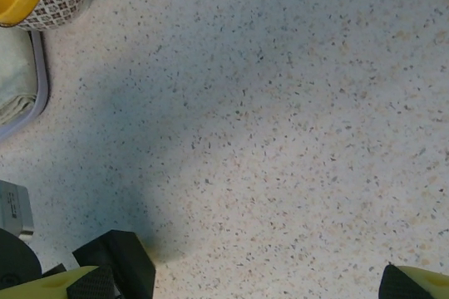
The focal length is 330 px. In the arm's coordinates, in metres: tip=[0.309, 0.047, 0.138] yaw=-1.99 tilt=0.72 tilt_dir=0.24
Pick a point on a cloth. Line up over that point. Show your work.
Cloth: pixel (5, 83)
Where the gripper would land: (341, 230)
Offset right in the image ≈ -0.338 m
Offset up in the image ≈ 0.144 m
Image right, in the arm's axes = (cos(yaw), sin(yaw)) = (cos(-1.99), sin(-1.99)) = (-0.407, -0.913)
Image up, in the arm's axes = (-sin(yaw), cos(yaw)) = (0.913, -0.407)
Move = offset right × image right + offset up × image up = -0.338 × (-0.407, -0.913) + 0.144 × (0.913, -0.407) = (0.269, 0.250) m
Goal = tip + move = (0.309, 0.047) + (0.269, 0.250) = (0.578, 0.297) m
Distance to move = √(0.269² + 0.250²) = 0.367 m
Lined up before the move (within 0.02 m)? 0.367 ≥ 0.02, so no
